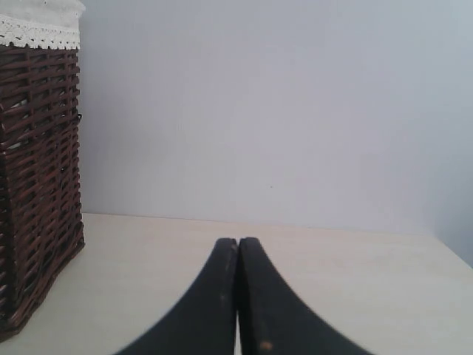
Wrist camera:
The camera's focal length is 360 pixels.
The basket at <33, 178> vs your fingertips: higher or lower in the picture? The basket at <33, 178> is higher in the picture.
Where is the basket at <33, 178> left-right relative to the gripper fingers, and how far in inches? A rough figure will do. 9 in to the left, more or less.
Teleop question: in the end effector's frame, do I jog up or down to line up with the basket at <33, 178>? You'd move down.
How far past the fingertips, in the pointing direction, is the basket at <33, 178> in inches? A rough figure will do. Approximately 11 in.
